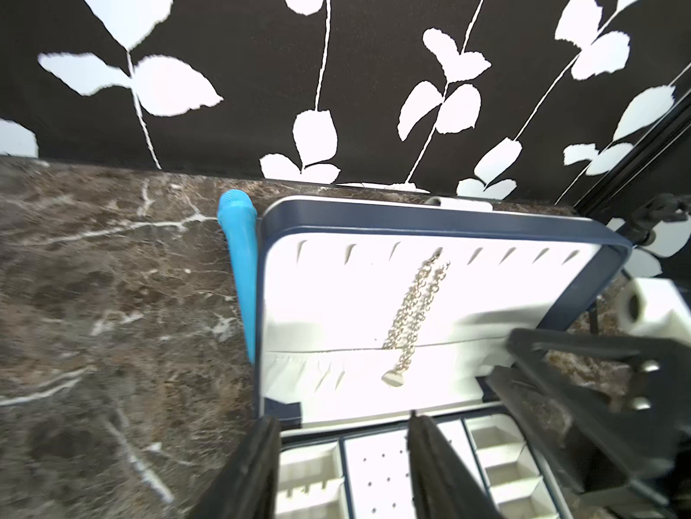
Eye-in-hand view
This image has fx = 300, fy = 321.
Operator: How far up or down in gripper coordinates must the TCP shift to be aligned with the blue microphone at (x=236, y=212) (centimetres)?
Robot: 3.2 cm down.
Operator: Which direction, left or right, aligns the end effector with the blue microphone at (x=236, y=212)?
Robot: Left.
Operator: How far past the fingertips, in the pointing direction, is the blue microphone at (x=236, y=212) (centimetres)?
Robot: 29.7 cm.
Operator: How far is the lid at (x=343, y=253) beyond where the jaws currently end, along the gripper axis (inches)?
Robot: 3.5 in.
